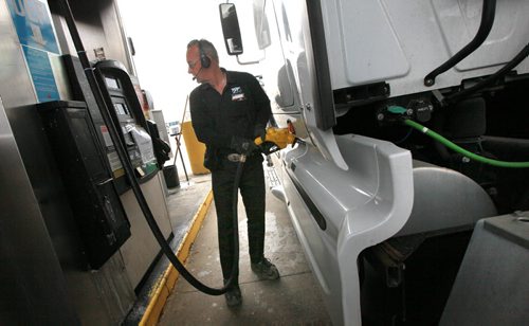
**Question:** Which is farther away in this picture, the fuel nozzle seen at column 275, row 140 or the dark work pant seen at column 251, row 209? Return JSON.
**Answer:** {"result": "dark work pant"}

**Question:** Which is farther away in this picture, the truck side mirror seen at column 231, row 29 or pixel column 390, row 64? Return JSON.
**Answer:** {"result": "truck side mirror seen at column 231, row 29"}

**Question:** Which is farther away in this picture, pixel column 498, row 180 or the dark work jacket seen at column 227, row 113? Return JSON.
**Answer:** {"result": "dark work jacket seen at column 227, row 113"}

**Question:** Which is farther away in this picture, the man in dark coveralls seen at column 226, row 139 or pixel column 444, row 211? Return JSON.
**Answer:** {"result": "man in dark coveralls seen at column 226, row 139"}

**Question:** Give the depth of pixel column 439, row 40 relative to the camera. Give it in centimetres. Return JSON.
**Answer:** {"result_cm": 131.4}

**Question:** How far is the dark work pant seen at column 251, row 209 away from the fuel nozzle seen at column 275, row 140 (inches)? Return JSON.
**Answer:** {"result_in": 23.6}

